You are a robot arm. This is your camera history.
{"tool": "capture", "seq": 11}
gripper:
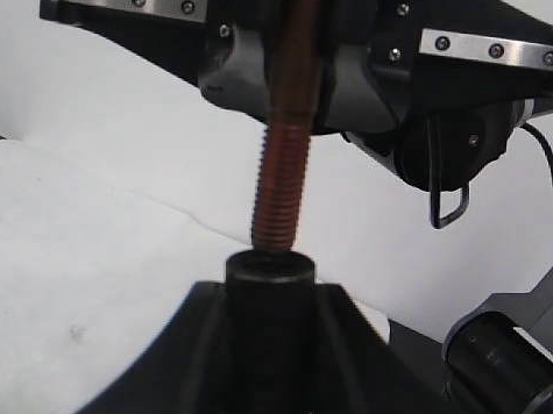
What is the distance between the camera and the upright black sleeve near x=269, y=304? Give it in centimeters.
10.3 centimeters.
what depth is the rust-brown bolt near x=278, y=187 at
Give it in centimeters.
10.8 centimeters.
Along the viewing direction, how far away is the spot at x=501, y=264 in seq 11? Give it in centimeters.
74.9 centimeters.
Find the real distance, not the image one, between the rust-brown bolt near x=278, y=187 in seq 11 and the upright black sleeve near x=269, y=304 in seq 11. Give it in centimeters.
2.1 centimeters.
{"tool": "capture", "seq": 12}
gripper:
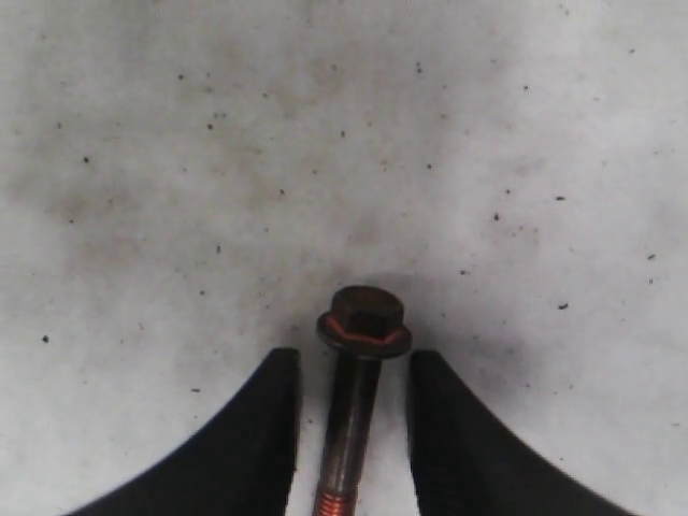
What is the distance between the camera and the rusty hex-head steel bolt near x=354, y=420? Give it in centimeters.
12.1 centimeters.
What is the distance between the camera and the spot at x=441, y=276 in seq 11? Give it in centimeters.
77.4 centimeters.
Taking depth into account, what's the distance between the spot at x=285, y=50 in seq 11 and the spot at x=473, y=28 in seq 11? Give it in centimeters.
8.6 centimeters.
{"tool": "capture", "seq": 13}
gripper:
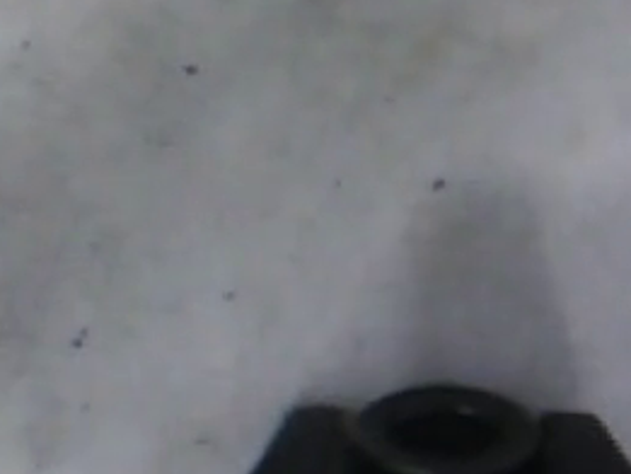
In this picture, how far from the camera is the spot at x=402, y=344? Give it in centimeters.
12.3 centimeters.
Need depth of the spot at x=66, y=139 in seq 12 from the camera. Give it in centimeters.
12.4 centimeters.
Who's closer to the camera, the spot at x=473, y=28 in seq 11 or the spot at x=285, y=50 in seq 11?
The spot at x=285, y=50 in seq 11.
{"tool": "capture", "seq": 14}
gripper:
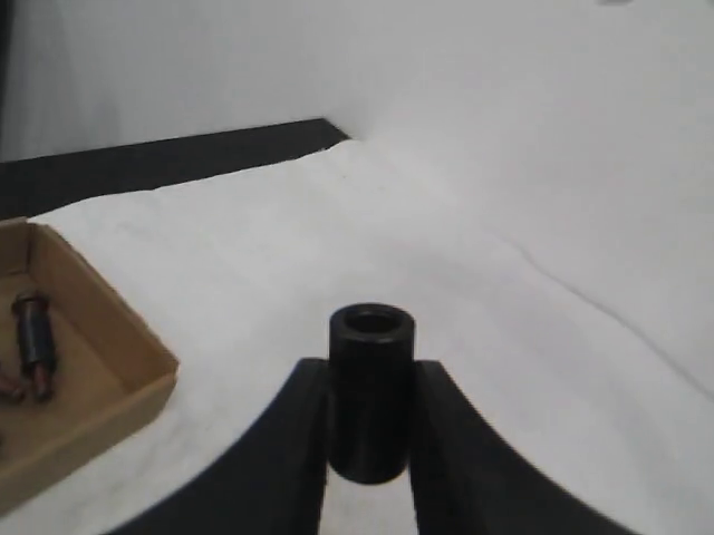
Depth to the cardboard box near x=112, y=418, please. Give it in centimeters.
29.7 centimeters.
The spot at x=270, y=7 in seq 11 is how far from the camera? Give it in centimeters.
9.5 centimeters.
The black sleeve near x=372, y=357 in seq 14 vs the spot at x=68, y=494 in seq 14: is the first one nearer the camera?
Yes.
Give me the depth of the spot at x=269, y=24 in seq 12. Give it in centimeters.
11.5 centimeters.
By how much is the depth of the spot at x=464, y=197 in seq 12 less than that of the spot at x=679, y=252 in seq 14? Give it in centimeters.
50.9 centimeters.
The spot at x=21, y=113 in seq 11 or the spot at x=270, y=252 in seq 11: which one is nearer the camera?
The spot at x=270, y=252 in seq 11.
